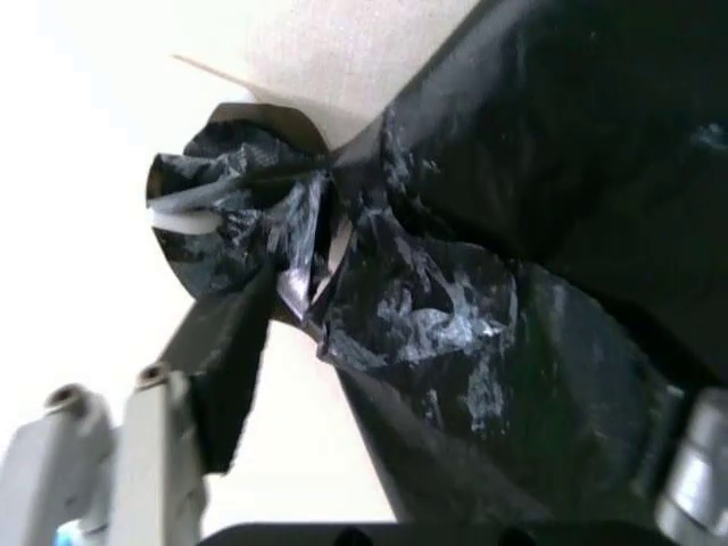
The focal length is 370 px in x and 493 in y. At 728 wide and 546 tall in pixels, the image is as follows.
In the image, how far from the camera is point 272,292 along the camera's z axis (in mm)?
107

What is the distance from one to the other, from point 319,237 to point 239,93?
0.07m

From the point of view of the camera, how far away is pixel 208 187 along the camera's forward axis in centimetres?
11.0

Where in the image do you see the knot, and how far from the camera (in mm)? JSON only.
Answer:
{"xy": [245, 217], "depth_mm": 106}

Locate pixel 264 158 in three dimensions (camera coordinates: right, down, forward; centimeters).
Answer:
(-2.8, -2.6, 10.8)

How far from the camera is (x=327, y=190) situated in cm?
10.4

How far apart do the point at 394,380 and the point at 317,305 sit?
1.04 inches

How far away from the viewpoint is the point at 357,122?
0.441 feet

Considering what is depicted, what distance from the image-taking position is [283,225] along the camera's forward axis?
104 millimetres

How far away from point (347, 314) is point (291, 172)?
3.4 cm

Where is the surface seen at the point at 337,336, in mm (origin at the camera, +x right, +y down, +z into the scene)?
(-6, 13, 103)

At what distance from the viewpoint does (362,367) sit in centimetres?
10.1

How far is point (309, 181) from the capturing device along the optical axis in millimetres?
102

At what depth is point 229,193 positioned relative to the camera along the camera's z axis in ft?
0.34
